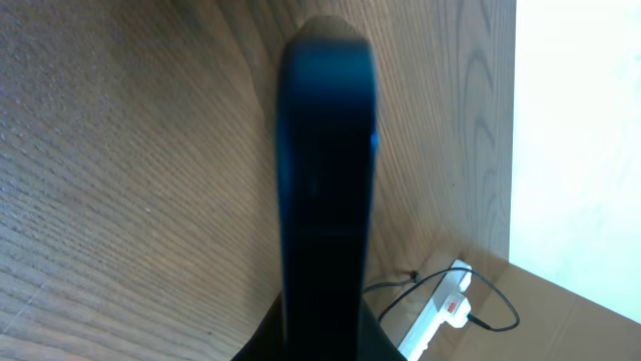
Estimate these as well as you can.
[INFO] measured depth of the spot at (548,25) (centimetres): 38.1
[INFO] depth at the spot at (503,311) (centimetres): 89.6
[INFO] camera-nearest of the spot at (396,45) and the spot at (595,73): spot at (396,45)
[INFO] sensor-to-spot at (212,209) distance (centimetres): 20.7
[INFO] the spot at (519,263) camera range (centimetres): 93.4
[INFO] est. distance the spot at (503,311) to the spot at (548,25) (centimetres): 78.6
